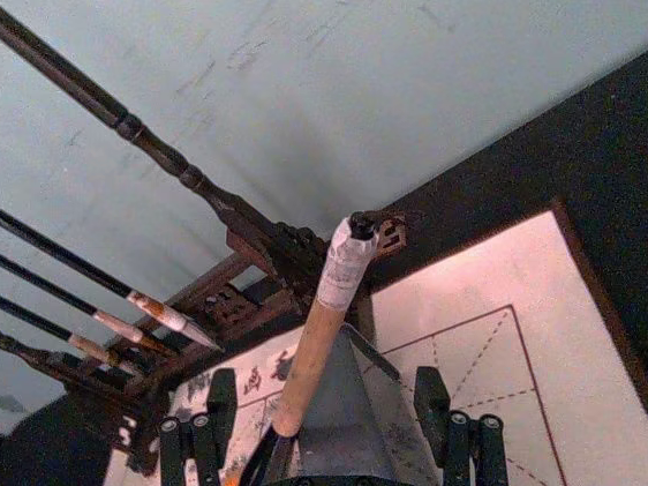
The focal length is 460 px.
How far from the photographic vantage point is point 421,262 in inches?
12.97

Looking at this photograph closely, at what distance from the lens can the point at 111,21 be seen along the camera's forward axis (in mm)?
299

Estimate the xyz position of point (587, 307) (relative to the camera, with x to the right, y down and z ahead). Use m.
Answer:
(0.131, 0.032, 0.230)

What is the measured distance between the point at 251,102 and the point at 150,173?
0.12m

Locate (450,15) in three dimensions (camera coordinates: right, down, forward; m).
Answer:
(0.081, -0.146, 0.292)

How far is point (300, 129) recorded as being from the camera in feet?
1.17

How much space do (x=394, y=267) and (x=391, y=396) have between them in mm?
107

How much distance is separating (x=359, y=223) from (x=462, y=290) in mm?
159

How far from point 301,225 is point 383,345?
0.16 meters

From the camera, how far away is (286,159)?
1.240 ft

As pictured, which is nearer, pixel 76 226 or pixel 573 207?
pixel 573 207

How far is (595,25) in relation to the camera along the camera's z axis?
0.966 ft

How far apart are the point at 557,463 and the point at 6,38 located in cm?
30.7

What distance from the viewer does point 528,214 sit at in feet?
0.94

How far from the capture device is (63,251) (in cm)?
27.6

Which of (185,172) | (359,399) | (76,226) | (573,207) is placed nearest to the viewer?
(359,399)

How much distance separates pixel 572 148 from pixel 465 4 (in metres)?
0.11

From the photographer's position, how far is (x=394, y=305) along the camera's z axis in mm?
321

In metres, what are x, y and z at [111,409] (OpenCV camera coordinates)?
(-0.194, 0.152, 0.406)

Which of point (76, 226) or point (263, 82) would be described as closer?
point (263, 82)

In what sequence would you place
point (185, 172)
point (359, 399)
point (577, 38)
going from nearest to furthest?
point (359, 399) → point (185, 172) → point (577, 38)

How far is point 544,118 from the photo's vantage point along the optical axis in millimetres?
328

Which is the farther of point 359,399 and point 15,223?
point 15,223
